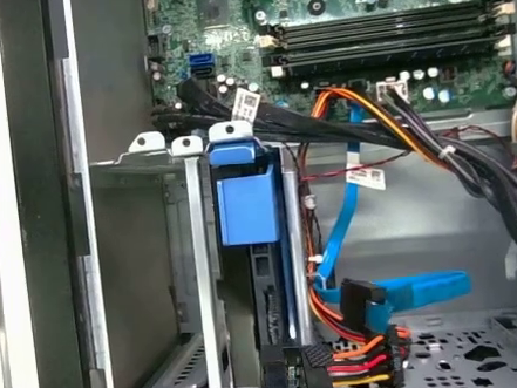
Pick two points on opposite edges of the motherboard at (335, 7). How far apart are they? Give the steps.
Actual size ≈ 24.4 cm
Edges: (144, 7), (512, 7)
Size in the image = 512 - 144 = 368 px
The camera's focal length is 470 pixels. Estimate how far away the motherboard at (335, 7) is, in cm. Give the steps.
Depth = focal length · actual size / size in the image = 470 · 24.4 / 368 = 31.2 cm
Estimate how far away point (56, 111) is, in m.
0.18
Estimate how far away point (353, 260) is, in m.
0.34
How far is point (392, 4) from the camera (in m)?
0.31
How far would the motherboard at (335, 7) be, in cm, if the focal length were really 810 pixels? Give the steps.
Depth = focal length · actual size / size in the image = 810 · 24.4 / 368 = 53.7 cm
